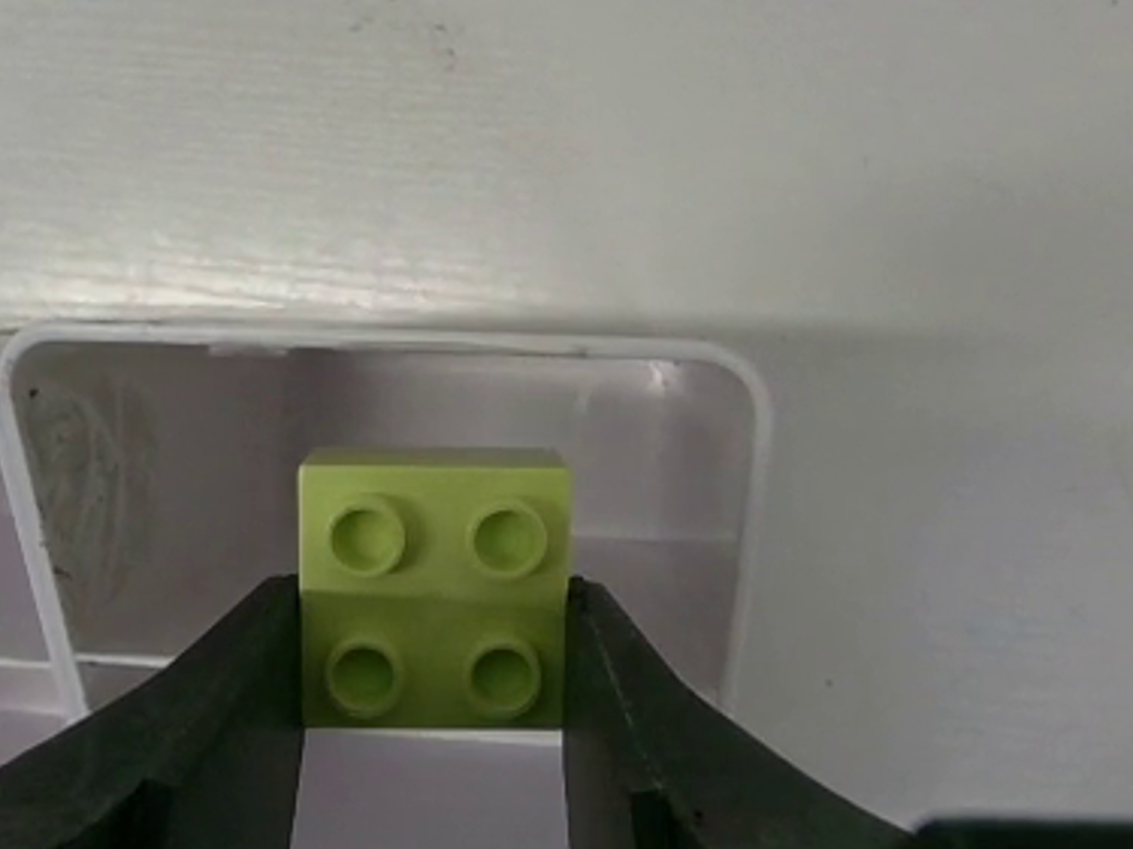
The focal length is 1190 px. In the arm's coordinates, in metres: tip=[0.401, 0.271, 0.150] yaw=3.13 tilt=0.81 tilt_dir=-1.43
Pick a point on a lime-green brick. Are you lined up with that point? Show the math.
Lime-green brick: pixel (436, 575)
Going straight down, the gripper lands at: (433, 611)
Offset right in the picture ≈ 0.002 m
Offset up in the picture ≈ 0.007 m
Picture right, in the arm's axes = (cos(yaw), sin(yaw)) = (cos(3.13), sin(3.13)) = (-1.000, 0.012)
Picture up, in the arm's axes = (-sin(yaw), cos(yaw)) = (-0.012, -1.000)
Move = offset right · picture right + offset up · picture up = 0.002 · (-1.000, 0.012) + 0.007 · (-0.012, -1.000) = (-0.002, -0.007) m
Target = tip + move = (0.401, 0.271) + (-0.002, -0.007) = (0.399, 0.264) m
Length of the move = √((-0.002)² + (-0.007)²) = 0.007 m
Lined up (within 0.02 m)? 0.007 < 0.02, so yes
